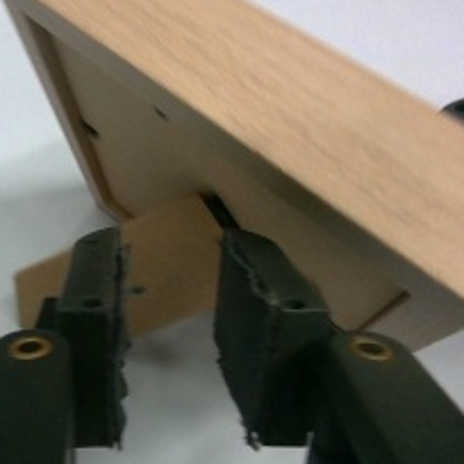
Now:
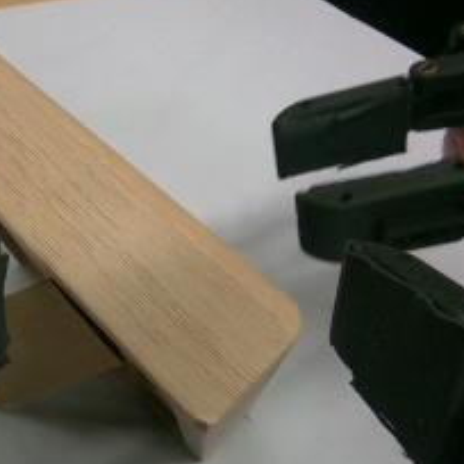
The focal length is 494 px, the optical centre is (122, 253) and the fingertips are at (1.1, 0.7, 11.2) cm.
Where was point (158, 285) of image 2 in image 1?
[398, 164]
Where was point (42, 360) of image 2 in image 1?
[171, 289]
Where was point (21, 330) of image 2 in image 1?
[148, 259]
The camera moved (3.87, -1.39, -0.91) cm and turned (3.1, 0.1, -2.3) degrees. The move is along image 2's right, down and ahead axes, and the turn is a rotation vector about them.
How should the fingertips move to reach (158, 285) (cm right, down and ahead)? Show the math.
In image 1: (398, 164)
Lens distortion: small
Corrected for the turn = (398, 164) rotated by (-3.1, -0.1, 2.3) degrees = (398, 202)
Shift in x = 398 − 158 = 240 px
Pixels from centre = 398 − 122 = 276 px
Depth = (focal length × move right − pixels from centre × move ahead) ÷ shift = (494 × 3.87 − 276 × (-0.91)) ÷ 240 = (1911.78 − (-251.16)) ÷ 240 = 2162.94 ÷ 240 = 9.0 cm
Right of the camera = (x − centre x) × depth ÷ focal length = (158 − 122) × 9.0 ÷ 494 = 0.7 cm
Down from the camera = (y − centre y) × depth ÷ focal length = (285 − 253) × 9.0 ÷ 494 = 0.6 cm
Offset = (right, down, depth) − fingertips = (0.7, 0.6, 9.0) − (1.1, 0.7, 11.2) = (-0.4, -0.1, -2.2) cm
Between the fingers? yes
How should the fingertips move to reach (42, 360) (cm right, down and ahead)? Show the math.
In image 1: (171, 289)
Lens distortion: small
Corrected for the turn = (171, 289) rotated by (-3.1, -0.1, 2.3) degrees = (168, 318)
Shift in x = 168 − 42 = 126 px
Pixels from centre = 168 − 122 = 46 px
Depth = (focal length × move right − pixels from centre × move ahead) ÷ shift = (494 × 3.87 − 46 × (-0.91)) ÷ 126 = (1911.78 − (-41.86)) ÷ 126 = 1953.64 ÷ 126 = 15.5 cm
Right of the camera = (x − centre x) × depth ÷ focal length = (42 − 122) × 15.5 ÷ 494 = -2.5 cm
Down from the camera = (y − centre y) × depth ÷ focal length = (360 − 253) × 15.5 ÷ 494 = 3.4 cm
Offset = (right, down, depth) − fingertips = (-2.5, 3.4, 15.5) − (1.1, 0.7, 11.2) = (-3.6, 2.7, 4.3) cm
Between the fingers? no
